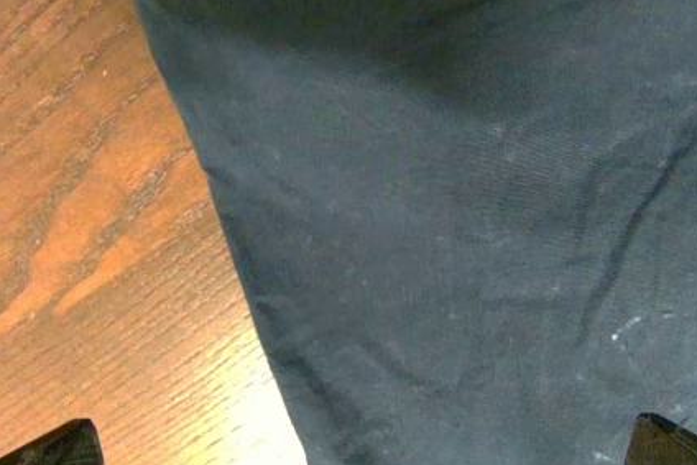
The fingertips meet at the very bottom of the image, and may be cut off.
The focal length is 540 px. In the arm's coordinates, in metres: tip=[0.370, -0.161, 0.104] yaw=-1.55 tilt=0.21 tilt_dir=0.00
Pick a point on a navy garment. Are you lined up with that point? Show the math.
Navy garment: pixel (549, 166)
Spot straight below the gripper: (360, 295)
Offset right in the picture ≈ 0.060 m
Offset up in the picture ≈ 0.050 m
Picture right, in the arm's axes = (cos(yaw), sin(yaw)) = (cos(-1.55), sin(-1.55)) = (0.021, -1.000)
Picture up, in the arm's axes = (-sin(yaw), cos(yaw)) = (1.000, 0.021)
Move = offset right × picture right + offset up × picture up = 0.060 × (0.021, -1.000) + 0.050 × (1.000, 0.021) = (0.051, -0.059) m
Goal = tip + move = (0.370, -0.161) + (0.051, -0.059) = (0.421, -0.220) m
Length of the move = √(0.051² + (-0.059)²) = 0.078 m
Lined up (within 0.02 m)? 0.078 ≥ 0.02, so no
